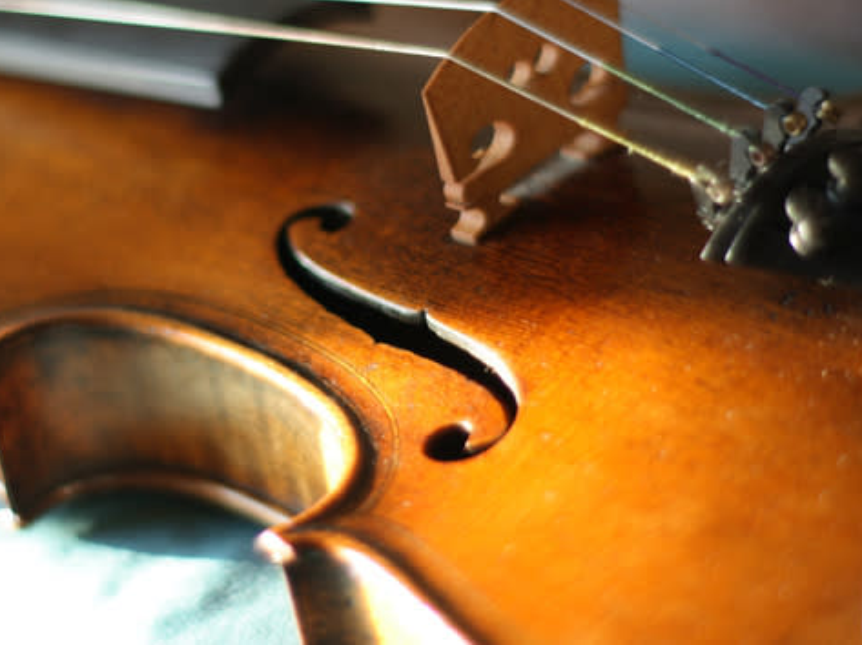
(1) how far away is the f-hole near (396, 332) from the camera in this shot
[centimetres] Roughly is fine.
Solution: 27cm.
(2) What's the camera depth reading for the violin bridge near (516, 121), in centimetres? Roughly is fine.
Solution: 28cm.
